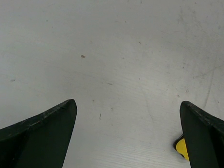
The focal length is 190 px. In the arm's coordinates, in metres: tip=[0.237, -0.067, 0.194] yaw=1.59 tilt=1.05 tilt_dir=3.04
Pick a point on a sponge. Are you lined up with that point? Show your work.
Sponge: pixel (180, 147)
Going straight down, the gripper lands at: (110, 109)
Error right in the picture ≈ 0.117 m
Error up in the picture ≈ -0.064 m
Picture right, in the arm's axes = (cos(yaw), sin(yaw)) = (cos(1.59), sin(1.59)) = (-0.019, 1.000)
Picture up, in the arm's axes = (-sin(yaw), cos(yaw)) = (-1.000, -0.019)
Move = error right × picture right + error up × picture up = 0.117 × (-0.019, 1.000) + (-0.064) × (-1.000, -0.019) = (0.062, 0.118) m
Goal = tip + move = (0.237, -0.067) + (0.062, 0.118) = (0.299, 0.051) m
Length of the move = √(0.062² + 0.118²) = 0.133 m
Lined up (within 0.02 m)? 0.133 ≥ 0.02, so no
